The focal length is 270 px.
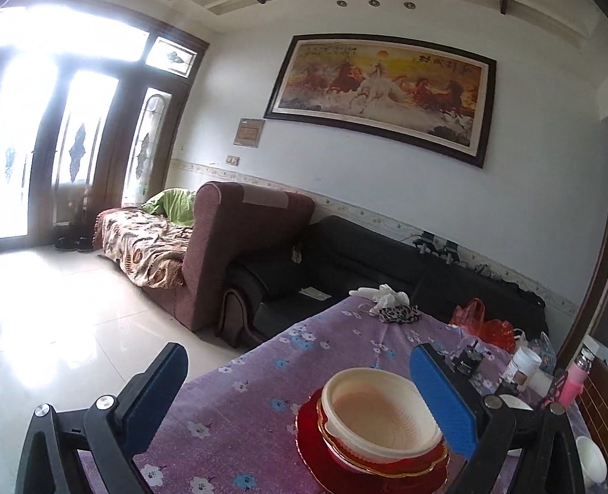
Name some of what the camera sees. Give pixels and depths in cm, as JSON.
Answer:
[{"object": "framed horse painting", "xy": [379, 92], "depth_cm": 180.9}, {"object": "cream plastic bowl", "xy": [379, 412], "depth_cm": 27.2}]

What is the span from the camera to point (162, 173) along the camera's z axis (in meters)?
2.930

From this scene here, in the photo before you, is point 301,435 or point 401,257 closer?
point 301,435

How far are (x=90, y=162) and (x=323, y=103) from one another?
242.8 centimetres

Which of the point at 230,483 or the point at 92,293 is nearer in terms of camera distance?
the point at 230,483

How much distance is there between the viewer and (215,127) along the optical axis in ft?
8.620

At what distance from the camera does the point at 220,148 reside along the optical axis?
2613 mm

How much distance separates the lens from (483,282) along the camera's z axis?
1.404 m

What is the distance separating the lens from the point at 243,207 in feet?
4.606

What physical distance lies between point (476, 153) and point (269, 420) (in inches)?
78.45

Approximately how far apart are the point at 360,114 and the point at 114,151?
100.12 inches

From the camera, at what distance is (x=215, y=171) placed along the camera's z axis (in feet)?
8.736

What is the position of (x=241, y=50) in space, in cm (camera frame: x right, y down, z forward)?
(-71.2, -234.2, 241.7)

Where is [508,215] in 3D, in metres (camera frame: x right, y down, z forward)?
(1.440, -0.254, 1.453)

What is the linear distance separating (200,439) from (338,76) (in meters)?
2.463

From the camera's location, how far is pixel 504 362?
1.841 feet

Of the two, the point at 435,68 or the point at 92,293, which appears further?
the point at 435,68

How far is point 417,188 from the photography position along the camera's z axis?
5.783 feet
